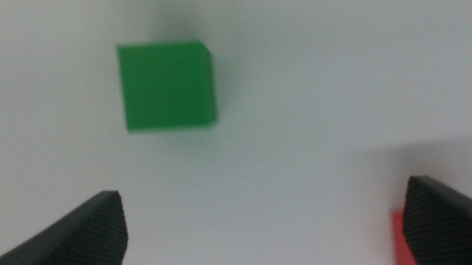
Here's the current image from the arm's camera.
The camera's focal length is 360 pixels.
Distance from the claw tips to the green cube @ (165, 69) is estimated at 114 millimeters.
